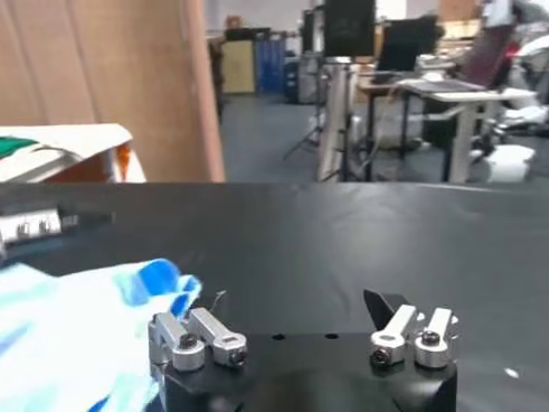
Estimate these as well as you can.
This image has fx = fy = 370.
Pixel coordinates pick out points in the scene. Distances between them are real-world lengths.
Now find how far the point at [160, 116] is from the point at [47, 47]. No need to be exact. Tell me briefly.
I'd say 62 cm.
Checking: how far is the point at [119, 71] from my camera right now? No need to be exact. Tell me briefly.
Maybe 179 cm.
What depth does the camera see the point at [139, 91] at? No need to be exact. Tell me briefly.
The depth is 186 cm.
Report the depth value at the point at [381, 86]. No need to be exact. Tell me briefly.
The point at [381, 86] sits about 209 cm away.
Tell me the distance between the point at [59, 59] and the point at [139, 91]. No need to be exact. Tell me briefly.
I get 40 cm.
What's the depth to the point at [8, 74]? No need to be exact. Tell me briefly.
Looks like 198 cm.
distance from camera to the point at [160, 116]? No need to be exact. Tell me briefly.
About 194 cm from the camera.
